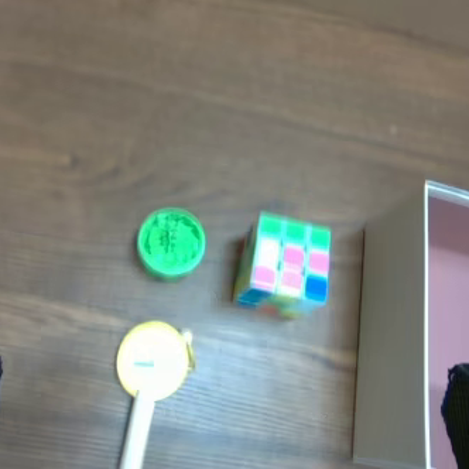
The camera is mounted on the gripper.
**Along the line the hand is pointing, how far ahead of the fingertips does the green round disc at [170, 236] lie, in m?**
0.236 m

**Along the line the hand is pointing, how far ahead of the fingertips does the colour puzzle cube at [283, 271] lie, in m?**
0.201 m

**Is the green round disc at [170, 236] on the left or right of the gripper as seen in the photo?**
left

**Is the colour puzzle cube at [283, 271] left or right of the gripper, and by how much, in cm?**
right by 4.2 cm

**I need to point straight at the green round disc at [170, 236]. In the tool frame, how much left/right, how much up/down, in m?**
left by 0.041 m; down by 0.096 m

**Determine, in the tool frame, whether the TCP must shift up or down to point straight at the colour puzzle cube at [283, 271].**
down

